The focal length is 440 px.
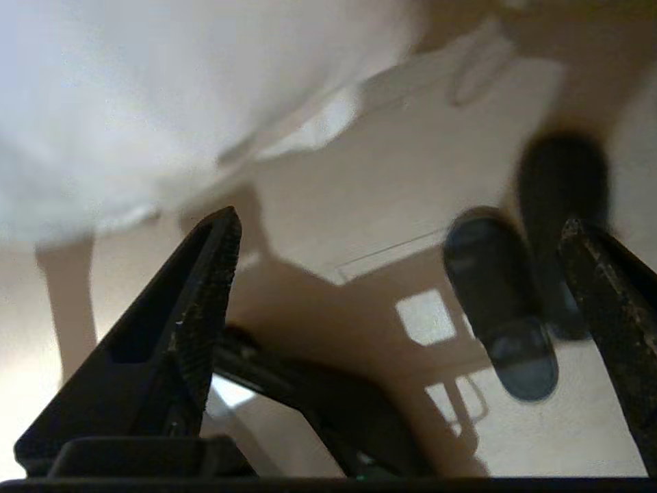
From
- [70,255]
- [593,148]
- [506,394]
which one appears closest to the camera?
[593,148]

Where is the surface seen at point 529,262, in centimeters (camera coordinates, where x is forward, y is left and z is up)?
(57.0, -26.9, -2.2)

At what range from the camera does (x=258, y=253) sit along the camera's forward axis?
73.3cm

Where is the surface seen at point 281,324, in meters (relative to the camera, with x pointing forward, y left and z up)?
(0.743, 0.077, -0.131)

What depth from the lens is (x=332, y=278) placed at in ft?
2.28

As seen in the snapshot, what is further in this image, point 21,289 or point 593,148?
point 21,289

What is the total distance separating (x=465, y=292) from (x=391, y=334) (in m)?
0.14

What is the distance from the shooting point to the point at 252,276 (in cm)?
74.4

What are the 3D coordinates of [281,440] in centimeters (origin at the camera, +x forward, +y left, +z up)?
(49.9, 5.2, -21.8)

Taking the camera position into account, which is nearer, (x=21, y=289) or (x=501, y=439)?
(x=501, y=439)

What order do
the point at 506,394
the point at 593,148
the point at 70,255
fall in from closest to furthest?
1. the point at 593,148
2. the point at 506,394
3. the point at 70,255

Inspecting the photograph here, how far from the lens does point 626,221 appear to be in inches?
20.39

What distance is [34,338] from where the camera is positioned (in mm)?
962

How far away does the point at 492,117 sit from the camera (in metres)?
0.56

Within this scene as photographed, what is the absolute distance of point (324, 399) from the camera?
0.53 meters

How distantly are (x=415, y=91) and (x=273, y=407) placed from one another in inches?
17.19

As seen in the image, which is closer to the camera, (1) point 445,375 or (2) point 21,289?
(1) point 445,375

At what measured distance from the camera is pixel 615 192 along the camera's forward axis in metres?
0.52

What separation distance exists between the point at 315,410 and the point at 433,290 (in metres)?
0.25

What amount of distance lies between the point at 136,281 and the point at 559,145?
2.356 ft

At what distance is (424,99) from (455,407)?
454mm

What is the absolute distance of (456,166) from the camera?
1.924 feet

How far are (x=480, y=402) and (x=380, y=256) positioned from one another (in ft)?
0.87
